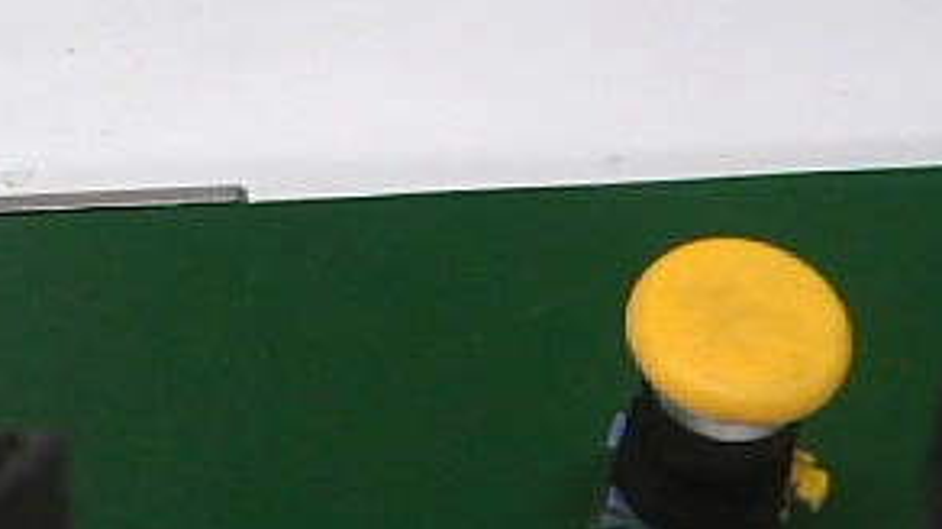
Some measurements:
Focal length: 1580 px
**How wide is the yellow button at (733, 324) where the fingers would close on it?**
Approximately 0.038 m

